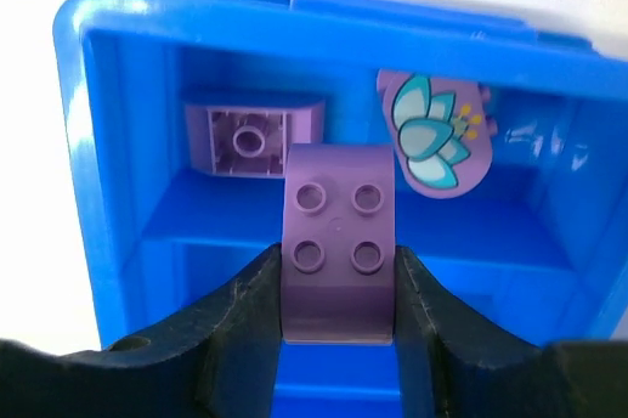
### Pulling the blue tray at pixel (94,150) to centre it in the picture: is the trailing edge its right or left side?
left

### If only the left half of the picture were blacked out, would the blue tray at pixel (94,150) be mostly blacked out too?
yes

